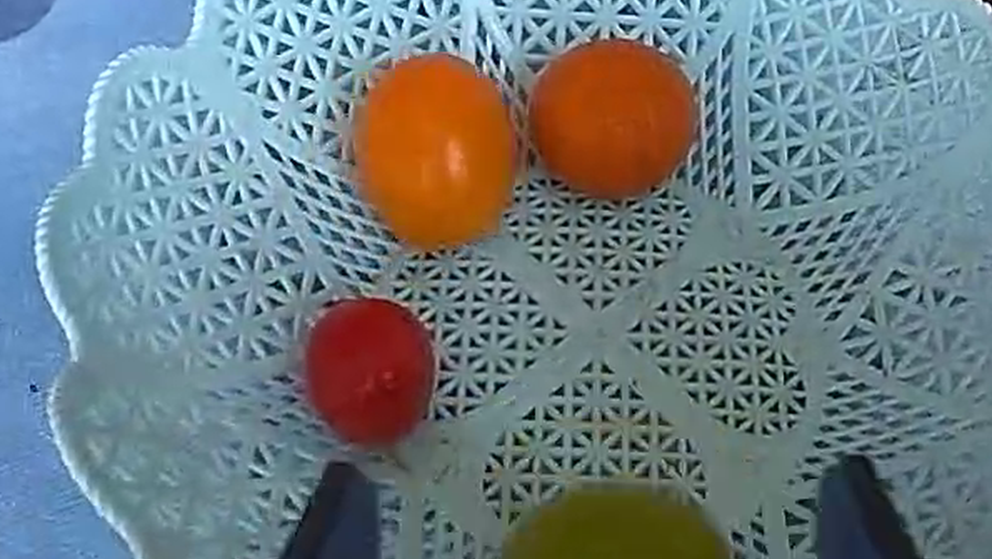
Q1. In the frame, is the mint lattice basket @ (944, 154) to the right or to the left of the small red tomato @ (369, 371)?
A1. right

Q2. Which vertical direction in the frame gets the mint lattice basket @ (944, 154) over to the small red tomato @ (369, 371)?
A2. down

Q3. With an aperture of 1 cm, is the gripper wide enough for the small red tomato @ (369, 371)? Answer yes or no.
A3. no

